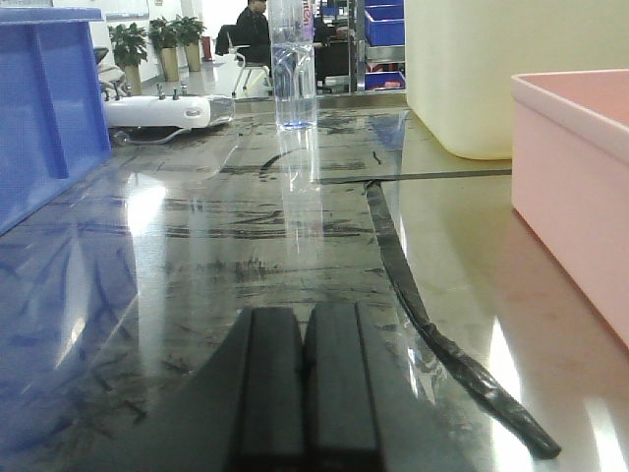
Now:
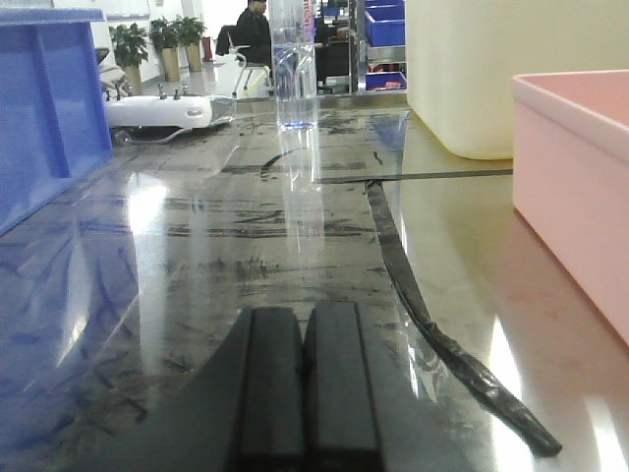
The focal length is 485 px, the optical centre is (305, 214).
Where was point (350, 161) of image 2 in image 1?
[349, 161]
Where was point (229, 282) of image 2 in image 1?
[228, 283]
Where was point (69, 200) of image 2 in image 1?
[67, 200]
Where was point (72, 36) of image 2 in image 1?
[70, 36]
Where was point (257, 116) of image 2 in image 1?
[256, 116]
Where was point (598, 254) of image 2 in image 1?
[597, 255]
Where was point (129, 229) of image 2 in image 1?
[127, 230]
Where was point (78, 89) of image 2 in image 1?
[76, 89]
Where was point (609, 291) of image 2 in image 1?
[609, 292]
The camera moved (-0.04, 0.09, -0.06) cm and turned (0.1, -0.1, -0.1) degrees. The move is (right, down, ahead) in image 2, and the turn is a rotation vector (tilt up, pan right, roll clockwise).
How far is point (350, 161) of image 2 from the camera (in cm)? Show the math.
Same point in image 1: (349, 161)
Lens distortion: small
Corrected for the turn = (349, 161) rotated by (-0.1, 0.1, 0.1) degrees = (350, 162)
Parallax in y = 162 - 161 = 1 px, too small to triangulate
Depth by eye: about 54.8 cm
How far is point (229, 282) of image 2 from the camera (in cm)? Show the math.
Same point in image 1: (228, 283)
Lens distortion: small
Corrected for the turn = (228, 283) rotated by (-0.1, 0.1, 0.1) degrees = (229, 284)
Parallax in y = 284 - 282 = 2 px, too small to triangulate
Depth by eye: about 31.3 cm
